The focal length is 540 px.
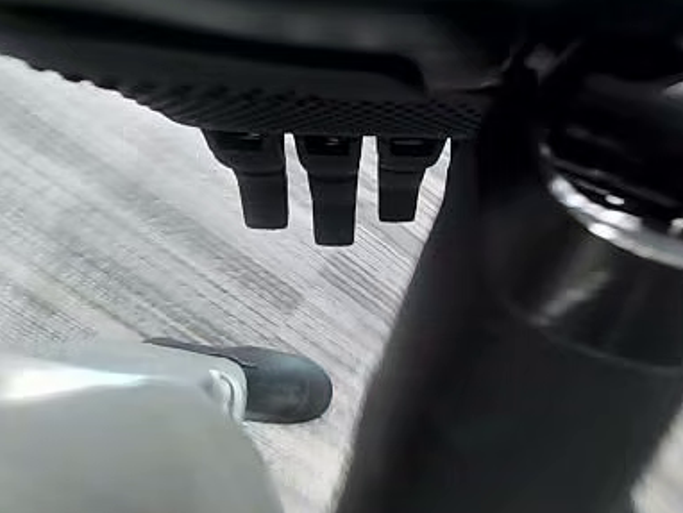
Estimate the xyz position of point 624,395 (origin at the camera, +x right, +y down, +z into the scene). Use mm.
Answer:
(42, 20, 77)

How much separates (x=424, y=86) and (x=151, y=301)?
517 mm

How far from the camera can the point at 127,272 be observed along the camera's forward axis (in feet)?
1.781

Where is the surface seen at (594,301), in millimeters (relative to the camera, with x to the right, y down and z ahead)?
(34, 6, 71)

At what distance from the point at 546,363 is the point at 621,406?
1.3 cm

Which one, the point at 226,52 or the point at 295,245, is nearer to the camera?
the point at 226,52

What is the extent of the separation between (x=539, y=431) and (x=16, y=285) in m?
0.551

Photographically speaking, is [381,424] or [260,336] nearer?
[381,424]

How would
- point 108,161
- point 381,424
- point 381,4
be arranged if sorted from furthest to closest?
point 108,161 > point 381,424 > point 381,4

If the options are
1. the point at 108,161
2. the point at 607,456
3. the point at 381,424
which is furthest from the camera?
the point at 108,161

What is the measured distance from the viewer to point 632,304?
6.9 centimetres

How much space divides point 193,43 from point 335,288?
1.706 ft

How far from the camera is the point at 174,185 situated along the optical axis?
1.816 feet

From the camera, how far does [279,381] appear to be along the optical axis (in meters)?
0.526

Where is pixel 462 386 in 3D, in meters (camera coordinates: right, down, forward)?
(0.020, 0.021, 0.088)

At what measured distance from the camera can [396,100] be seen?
75 mm

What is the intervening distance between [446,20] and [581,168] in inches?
1.18

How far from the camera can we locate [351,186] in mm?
142

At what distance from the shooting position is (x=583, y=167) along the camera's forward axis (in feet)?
0.240

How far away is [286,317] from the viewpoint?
0.569 m

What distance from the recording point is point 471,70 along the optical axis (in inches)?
2.64
